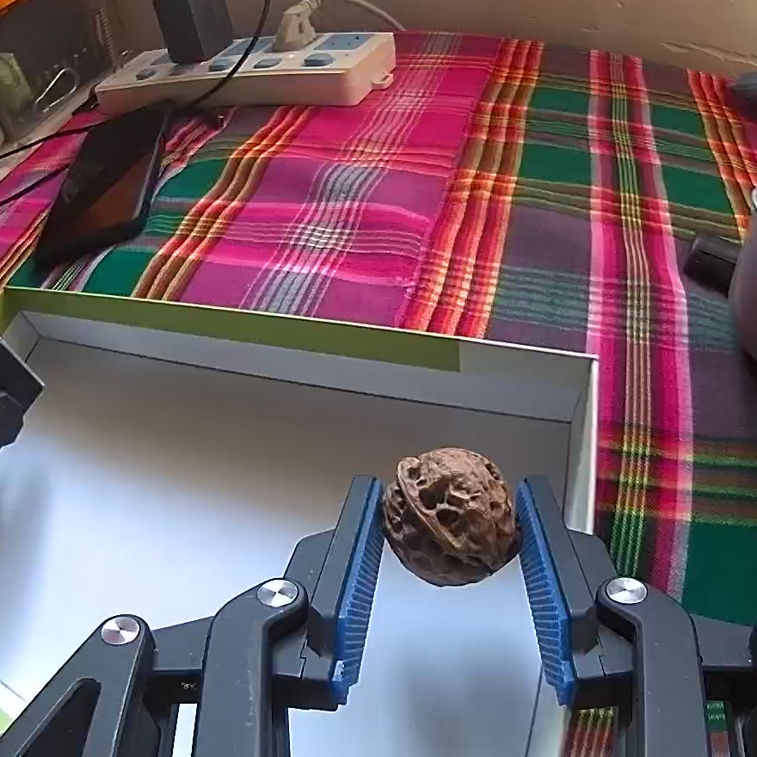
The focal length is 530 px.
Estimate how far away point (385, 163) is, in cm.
25.7
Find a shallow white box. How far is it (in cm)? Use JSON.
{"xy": [182, 443], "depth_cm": 16.4}
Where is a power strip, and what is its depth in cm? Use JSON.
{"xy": [341, 66], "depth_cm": 28.6}
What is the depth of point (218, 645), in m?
0.064
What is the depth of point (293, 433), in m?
0.165
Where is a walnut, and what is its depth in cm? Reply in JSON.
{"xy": [446, 505], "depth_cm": 10.3}
